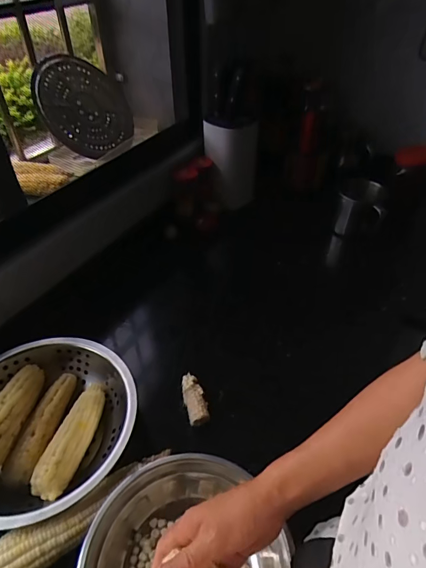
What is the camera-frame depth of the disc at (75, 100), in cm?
99.5
